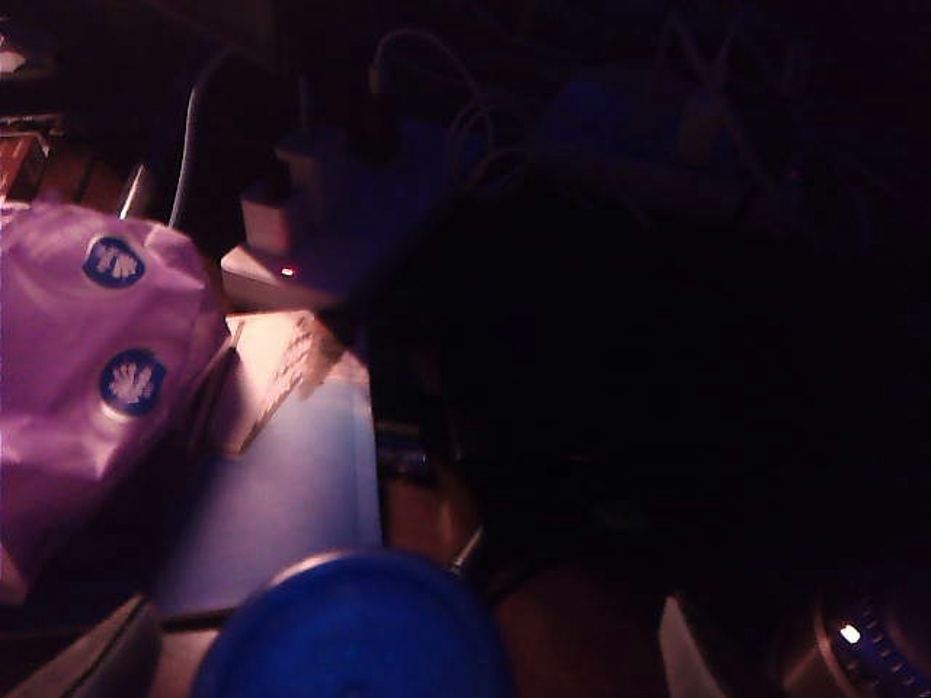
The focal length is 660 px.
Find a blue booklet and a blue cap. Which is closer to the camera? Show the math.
Blue booklet: pixel (284, 487), depth ≈ 26.9 cm
Blue cap: pixel (351, 640), depth ≈ 9.0 cm
Comparison: 9.0 < 26.9
Answer: blue cap
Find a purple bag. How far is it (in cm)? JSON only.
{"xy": [88, 394], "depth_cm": 22.9}
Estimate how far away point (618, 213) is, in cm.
48.5
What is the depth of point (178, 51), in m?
0.514
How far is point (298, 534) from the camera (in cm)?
25.6
